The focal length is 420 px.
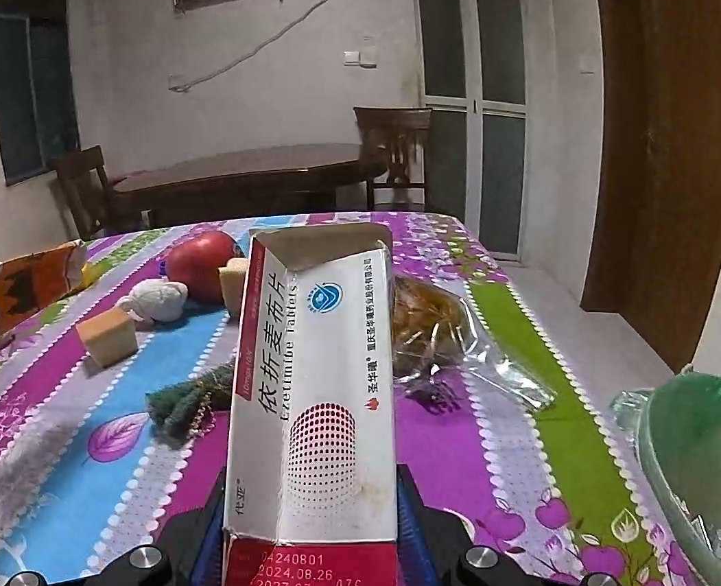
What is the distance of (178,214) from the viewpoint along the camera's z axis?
1356mm

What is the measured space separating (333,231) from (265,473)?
87 mm

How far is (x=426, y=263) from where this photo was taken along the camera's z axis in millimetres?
495

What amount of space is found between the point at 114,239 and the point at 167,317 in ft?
1.659

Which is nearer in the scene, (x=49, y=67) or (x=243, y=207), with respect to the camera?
(x=243, y=207)

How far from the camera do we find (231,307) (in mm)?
366

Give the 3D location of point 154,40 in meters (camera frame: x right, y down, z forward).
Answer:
(-1.168, -1.626, 2.035)

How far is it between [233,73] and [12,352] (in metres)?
2.316

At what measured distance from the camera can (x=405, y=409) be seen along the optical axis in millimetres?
250

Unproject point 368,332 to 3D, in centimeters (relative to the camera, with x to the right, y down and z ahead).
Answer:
(0.3, 1.2, 13.4)

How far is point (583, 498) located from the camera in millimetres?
178

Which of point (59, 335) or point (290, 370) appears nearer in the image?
point (290, 370)

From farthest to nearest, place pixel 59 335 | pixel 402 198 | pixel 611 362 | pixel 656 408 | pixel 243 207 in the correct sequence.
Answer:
pixel 402 198, pixel 611 362, pixel 243 207, pixel 59 335, pixel 656 408

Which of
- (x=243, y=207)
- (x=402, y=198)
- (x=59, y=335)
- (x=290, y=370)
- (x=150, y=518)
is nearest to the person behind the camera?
(x=290, y=370)

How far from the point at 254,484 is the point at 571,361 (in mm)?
274

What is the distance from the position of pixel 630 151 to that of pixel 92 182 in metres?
2.769

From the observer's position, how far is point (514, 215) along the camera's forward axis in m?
2.595

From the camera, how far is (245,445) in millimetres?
105

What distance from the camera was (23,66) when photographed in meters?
1.474

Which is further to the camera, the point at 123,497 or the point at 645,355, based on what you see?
the point at 645,355

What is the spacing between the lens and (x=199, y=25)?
202.7 cm

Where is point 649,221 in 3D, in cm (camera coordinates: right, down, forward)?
(144.4, -42.7, 174.2)

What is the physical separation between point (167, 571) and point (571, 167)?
2560 mm
